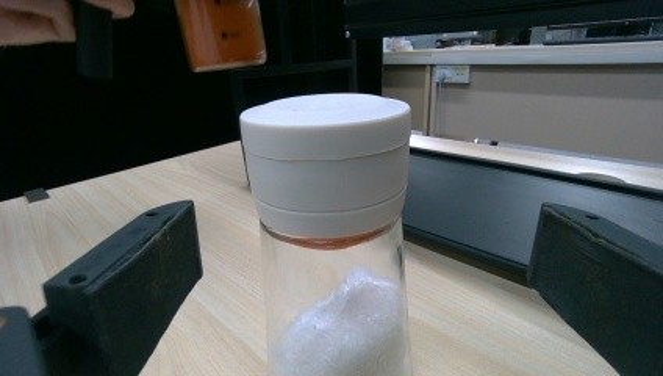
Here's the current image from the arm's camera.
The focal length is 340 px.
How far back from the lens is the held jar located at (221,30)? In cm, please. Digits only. 25.3
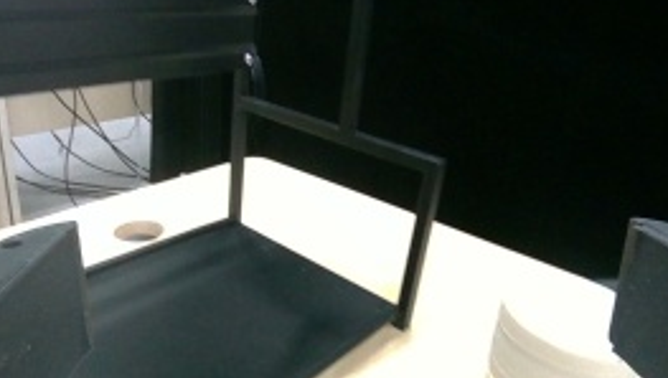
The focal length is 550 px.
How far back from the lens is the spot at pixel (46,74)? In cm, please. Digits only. 33.5
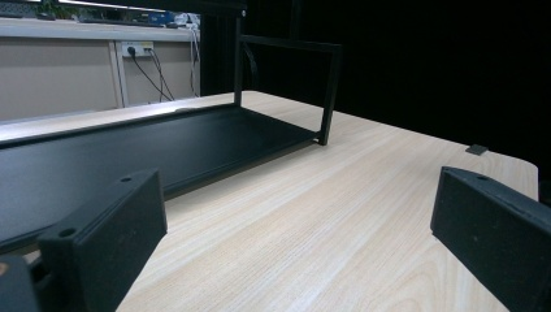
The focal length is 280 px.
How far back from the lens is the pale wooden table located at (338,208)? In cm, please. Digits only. 24.6
